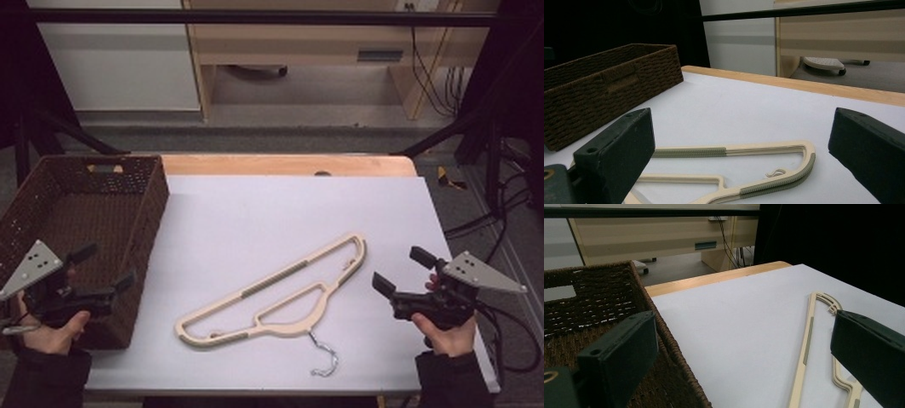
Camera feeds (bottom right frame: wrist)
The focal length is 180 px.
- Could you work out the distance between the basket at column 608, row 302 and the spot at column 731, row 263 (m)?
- 1.574 meters
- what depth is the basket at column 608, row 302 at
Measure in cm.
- 33.3 centimeters
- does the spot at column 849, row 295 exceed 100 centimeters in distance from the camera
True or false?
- False
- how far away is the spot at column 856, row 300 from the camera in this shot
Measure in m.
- 0.516 meters
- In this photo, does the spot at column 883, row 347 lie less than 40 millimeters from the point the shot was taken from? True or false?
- False
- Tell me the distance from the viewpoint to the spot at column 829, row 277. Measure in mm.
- 645 millimeters
